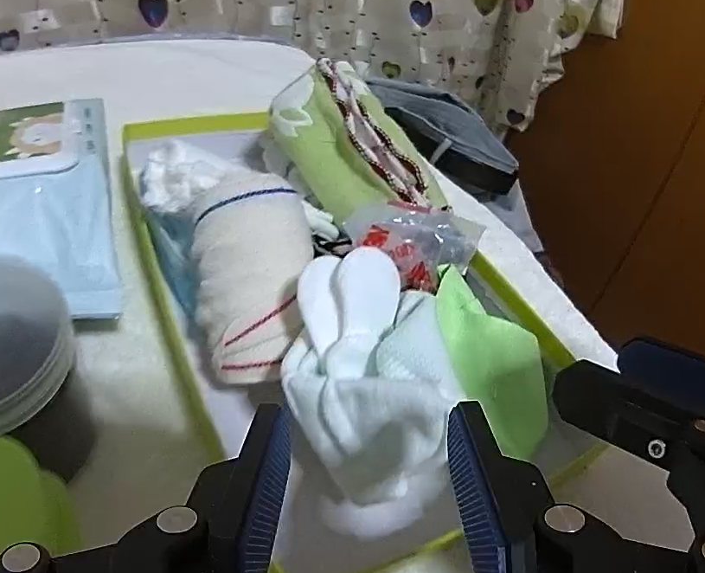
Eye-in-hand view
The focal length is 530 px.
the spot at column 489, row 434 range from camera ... 103 mm
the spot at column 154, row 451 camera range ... 187 mm
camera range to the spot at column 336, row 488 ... 189 mm
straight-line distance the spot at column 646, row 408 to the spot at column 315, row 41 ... 823 mm
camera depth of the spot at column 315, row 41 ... 806 mm
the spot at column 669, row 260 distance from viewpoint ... 851 mm
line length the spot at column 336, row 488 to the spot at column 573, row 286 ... 1009 mm
